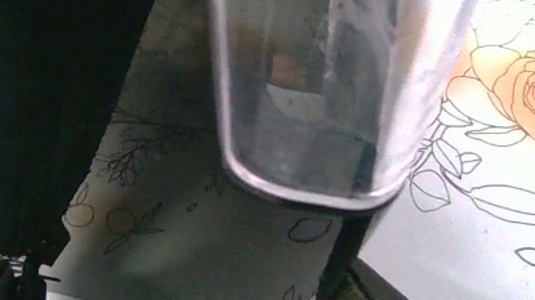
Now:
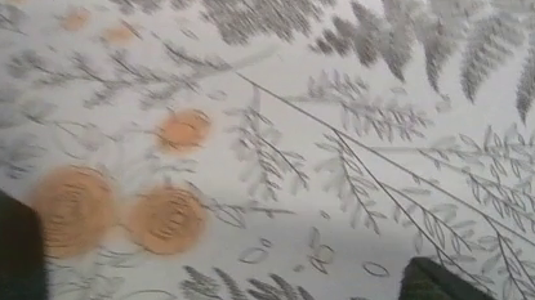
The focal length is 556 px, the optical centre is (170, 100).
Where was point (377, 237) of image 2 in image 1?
out of view
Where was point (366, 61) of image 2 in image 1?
out of view
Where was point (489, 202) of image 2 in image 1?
out of view
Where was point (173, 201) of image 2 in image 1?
out of view
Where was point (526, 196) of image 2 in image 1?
out of view
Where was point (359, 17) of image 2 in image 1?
out of view
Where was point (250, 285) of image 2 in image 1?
out of view
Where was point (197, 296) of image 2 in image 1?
out of view
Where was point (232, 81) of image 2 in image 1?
out of view
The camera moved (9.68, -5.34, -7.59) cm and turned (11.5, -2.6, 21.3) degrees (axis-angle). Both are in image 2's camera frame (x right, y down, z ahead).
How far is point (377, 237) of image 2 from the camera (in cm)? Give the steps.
Match in image 1: out of view, so can't triangulate
Depth ≈ 18.3 cm
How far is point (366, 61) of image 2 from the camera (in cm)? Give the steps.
Match in image 1: out of view, so can't triangulate
Depth ≈ 22.5 cm
